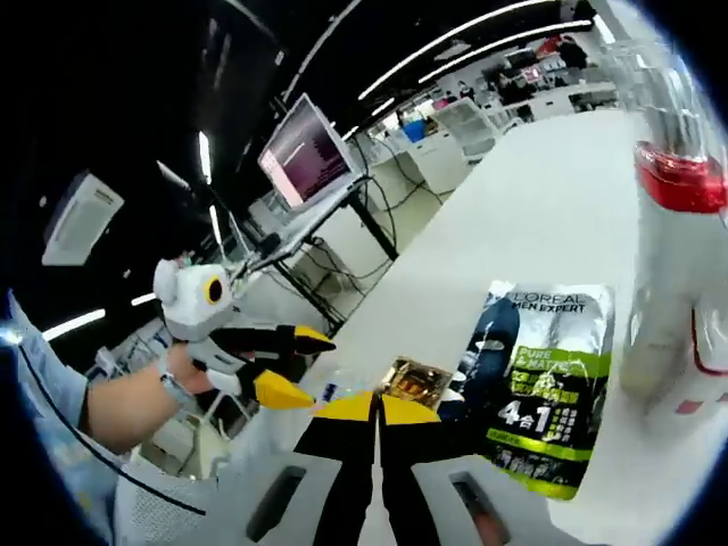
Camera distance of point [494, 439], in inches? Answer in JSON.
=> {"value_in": 4.5}
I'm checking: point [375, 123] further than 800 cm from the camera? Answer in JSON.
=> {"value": false}
